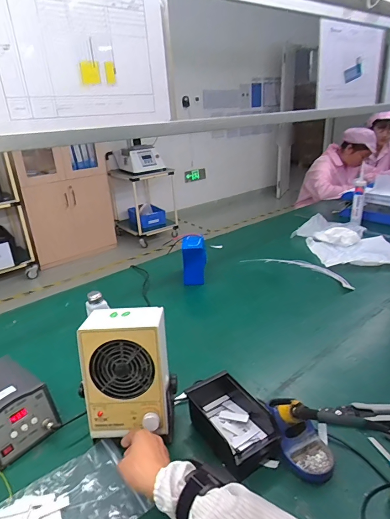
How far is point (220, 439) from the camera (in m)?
0.648
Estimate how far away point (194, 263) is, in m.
1.237
